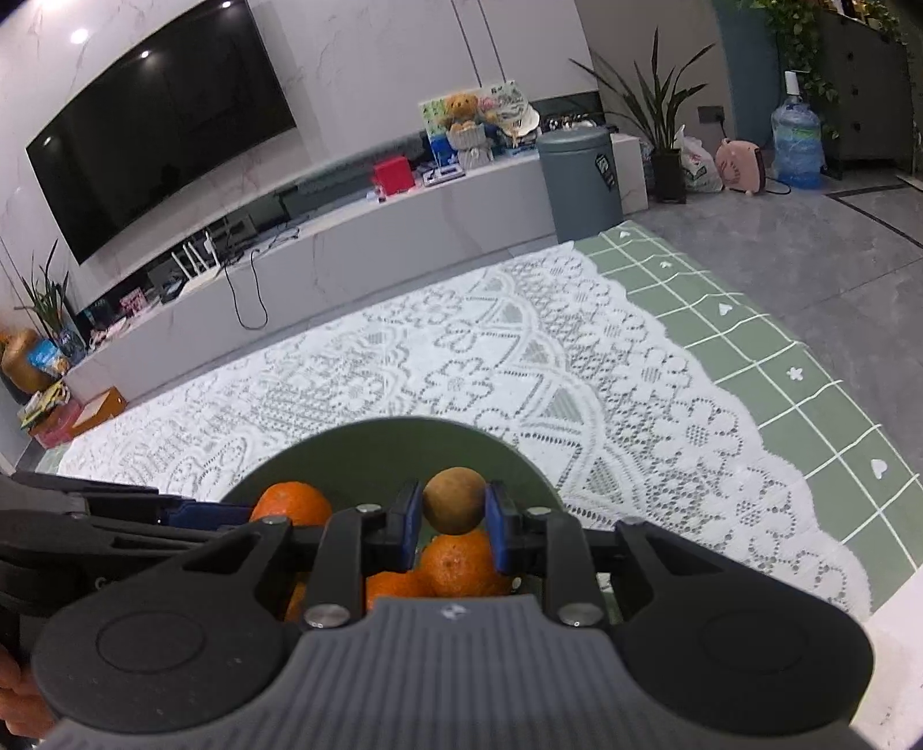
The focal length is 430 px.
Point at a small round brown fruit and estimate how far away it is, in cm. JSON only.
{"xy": [453, 495], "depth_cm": 13.8}
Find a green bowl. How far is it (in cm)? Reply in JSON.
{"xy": [360, 462], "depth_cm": 22.8}
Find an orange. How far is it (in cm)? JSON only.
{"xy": [296, 501], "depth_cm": 18.1}
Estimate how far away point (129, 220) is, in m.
1.34
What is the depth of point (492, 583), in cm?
18.3
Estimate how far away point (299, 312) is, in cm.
157.5
